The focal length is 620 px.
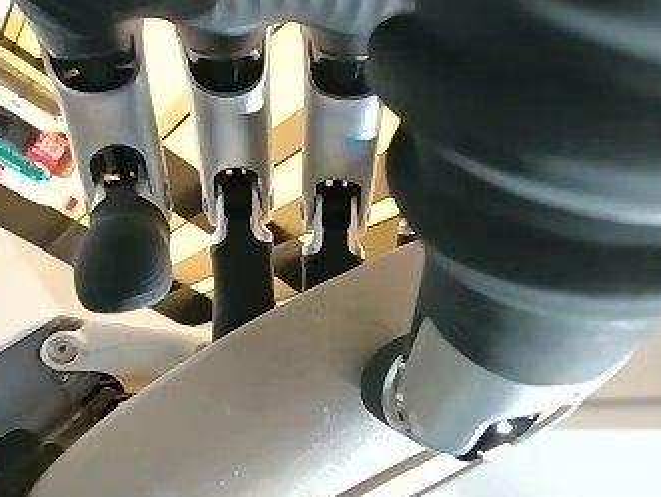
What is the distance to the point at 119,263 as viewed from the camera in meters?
0.12

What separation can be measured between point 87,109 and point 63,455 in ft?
0.24

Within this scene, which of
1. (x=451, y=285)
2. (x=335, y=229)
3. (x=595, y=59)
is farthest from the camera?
(x=335, y=229)

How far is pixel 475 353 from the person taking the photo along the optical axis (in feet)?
0.28

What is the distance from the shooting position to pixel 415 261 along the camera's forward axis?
11.5 centimetres

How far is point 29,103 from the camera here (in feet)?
2.81

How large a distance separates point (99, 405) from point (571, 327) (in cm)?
10.4

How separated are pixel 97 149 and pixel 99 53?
0.98 inches

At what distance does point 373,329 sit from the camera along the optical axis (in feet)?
0.38

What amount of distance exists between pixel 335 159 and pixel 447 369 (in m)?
0.07

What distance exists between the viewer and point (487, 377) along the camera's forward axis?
0.09 meters

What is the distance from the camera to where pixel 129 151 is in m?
0.13

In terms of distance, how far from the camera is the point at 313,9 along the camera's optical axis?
0.319ft

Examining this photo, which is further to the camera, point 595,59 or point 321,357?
point 321,357

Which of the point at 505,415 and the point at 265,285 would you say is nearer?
the point at 505,415

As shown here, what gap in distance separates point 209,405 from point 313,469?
24mm

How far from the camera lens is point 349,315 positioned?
115 mm

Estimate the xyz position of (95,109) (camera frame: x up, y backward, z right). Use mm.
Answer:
(27, -124, -46)

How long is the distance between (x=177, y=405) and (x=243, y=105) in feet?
0.22

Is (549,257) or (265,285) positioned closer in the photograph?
(549,257)

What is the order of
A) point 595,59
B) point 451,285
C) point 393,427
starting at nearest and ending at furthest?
point 595,59 → point 451,285 → point 393,427

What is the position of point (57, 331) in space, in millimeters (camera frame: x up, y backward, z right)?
(-18, -132, -60)

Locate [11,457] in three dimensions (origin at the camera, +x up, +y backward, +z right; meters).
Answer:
(-0.043, -0.121, -0.066)
